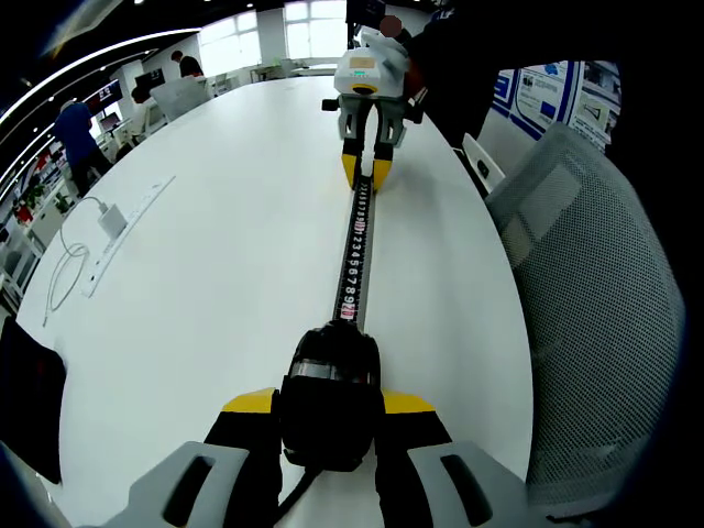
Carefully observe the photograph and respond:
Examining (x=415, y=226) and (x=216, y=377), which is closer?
(x=216, y=377)

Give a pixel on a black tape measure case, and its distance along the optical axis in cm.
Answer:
(330, 392), 8.5 cm

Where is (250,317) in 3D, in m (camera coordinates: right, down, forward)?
(-0.079, 0.035, 0.200)

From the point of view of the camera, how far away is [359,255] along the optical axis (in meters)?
0.23

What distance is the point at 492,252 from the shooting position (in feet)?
0.80

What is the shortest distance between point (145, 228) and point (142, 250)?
0.06 meters

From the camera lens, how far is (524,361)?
168 millimetres

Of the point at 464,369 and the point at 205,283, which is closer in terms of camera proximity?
the point at 464,369

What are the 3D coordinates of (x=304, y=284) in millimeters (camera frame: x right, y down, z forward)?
(-32, 5, 219)

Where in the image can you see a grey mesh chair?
(601, 296)

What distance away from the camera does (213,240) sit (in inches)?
10.01

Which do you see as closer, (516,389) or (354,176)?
(516,389)

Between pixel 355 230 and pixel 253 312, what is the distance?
0.441 ft

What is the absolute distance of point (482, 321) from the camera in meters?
0.20

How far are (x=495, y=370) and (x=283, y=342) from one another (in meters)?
0.20

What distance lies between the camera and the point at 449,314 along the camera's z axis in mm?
201

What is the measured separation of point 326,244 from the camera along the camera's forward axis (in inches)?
9.69

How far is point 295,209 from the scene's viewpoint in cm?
28.1

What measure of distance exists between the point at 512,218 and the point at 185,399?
18.13 inches
